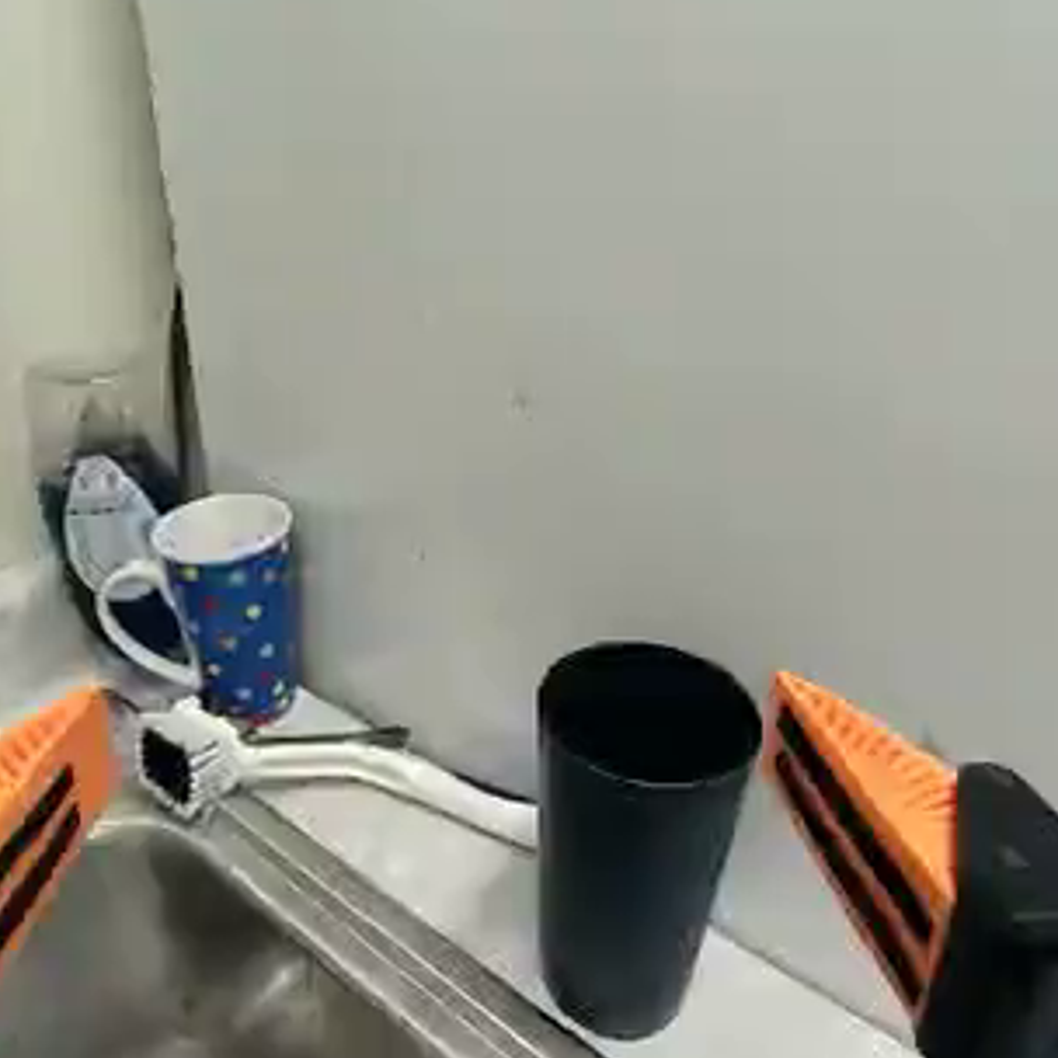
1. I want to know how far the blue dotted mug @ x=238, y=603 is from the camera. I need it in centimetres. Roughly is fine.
52
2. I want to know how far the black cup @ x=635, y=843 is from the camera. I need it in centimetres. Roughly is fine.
32
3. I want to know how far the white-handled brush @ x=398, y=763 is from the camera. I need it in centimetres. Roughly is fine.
51
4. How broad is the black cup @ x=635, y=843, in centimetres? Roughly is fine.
8
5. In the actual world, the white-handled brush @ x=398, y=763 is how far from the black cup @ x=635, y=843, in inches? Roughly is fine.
9
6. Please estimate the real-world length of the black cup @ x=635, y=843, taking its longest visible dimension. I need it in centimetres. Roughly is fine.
18
